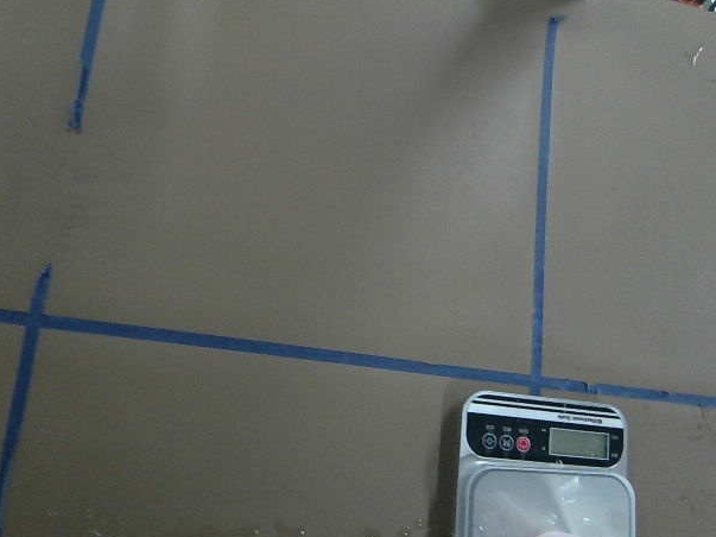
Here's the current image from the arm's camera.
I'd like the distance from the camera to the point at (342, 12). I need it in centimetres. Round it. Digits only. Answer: 49
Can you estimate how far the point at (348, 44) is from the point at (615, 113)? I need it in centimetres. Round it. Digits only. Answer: 27
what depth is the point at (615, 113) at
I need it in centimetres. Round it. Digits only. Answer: 54
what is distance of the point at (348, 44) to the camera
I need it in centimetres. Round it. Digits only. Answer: 49
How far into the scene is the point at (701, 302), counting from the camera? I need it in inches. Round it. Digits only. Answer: 21
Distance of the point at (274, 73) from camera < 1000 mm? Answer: Yes.
